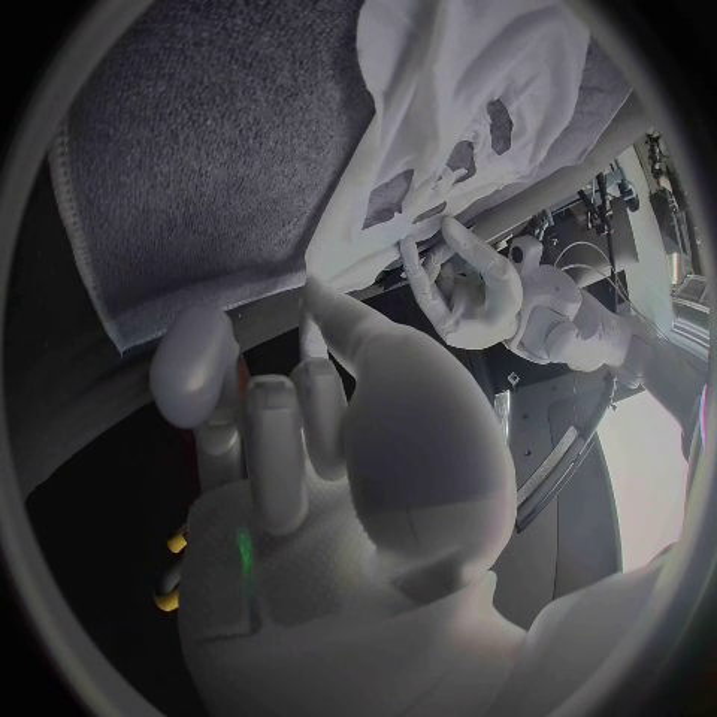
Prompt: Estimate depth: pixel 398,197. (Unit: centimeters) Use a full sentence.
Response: The distance from the camera to pixel 398,197 is 10.8 centimeters.

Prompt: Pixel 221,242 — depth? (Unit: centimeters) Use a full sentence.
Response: From the viewpoint of this photo, pixel 221,242 is 6.8 centimeters away.

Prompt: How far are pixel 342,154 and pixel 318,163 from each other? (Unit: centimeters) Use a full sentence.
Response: The segment joining pixel 342,154 and pixel 318,163 has a length of 1.0 centimeters.

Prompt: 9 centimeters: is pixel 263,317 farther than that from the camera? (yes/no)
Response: yes

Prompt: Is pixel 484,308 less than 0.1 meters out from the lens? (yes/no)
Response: no

